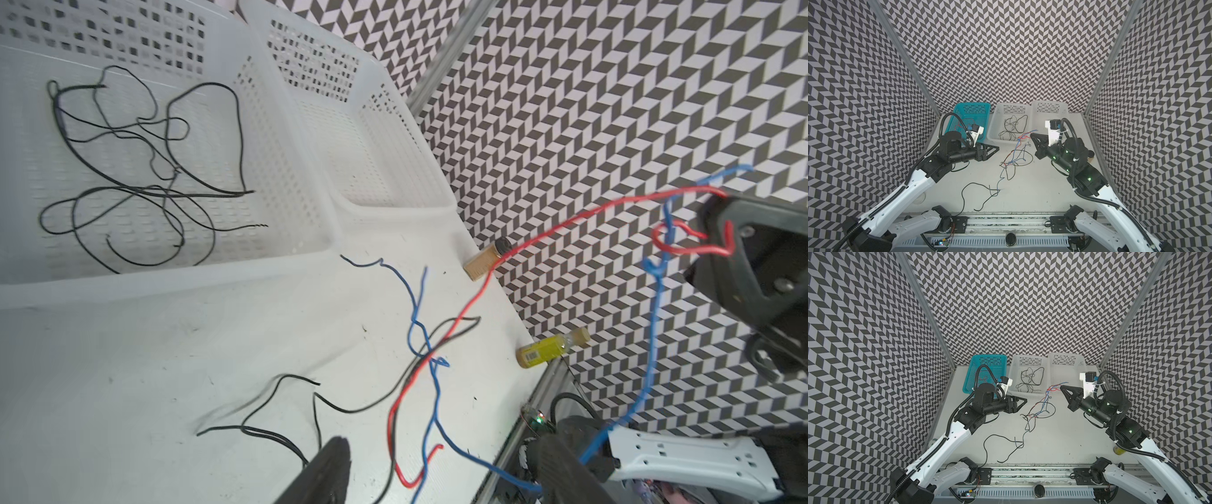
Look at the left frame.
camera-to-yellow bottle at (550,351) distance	55 centimetres
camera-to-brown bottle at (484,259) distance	61 centimetres
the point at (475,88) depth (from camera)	73 centimetres
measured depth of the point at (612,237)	58 centimetres
